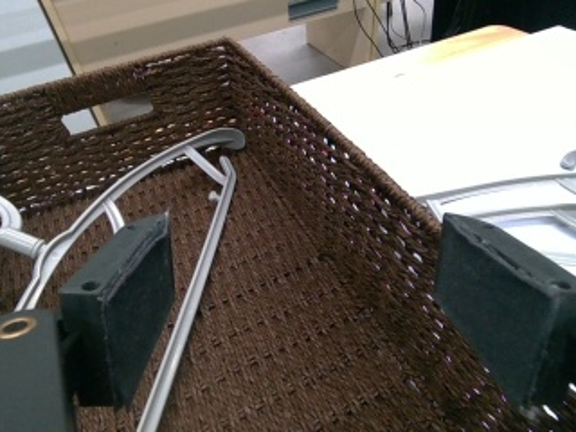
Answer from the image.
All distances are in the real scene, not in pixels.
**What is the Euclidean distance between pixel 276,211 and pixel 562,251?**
22.4 centimeters

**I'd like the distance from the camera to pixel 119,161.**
37.7 centimeters

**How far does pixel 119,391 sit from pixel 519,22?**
157.1 centimeters

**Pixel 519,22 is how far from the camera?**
127.8 centimeters

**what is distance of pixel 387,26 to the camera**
167.7 centimeters

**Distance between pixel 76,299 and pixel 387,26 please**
186.7 centimeters

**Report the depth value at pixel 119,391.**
7.0 centimeters

